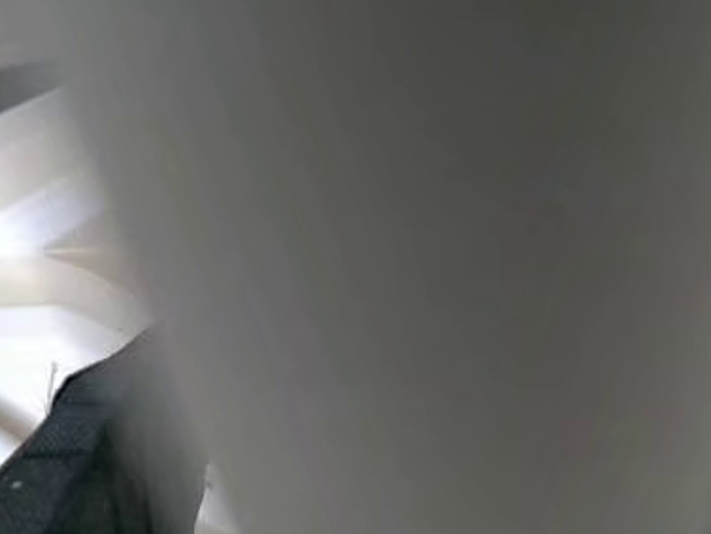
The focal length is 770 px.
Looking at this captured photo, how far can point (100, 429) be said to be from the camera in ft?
0.244

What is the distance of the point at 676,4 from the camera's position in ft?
0.236

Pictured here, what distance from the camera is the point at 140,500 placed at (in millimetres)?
78

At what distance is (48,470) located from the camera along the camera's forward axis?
0.070m

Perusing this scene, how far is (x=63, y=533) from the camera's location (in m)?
0.066

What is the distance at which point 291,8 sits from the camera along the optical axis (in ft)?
0.241

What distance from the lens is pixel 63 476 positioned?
0.069 metres
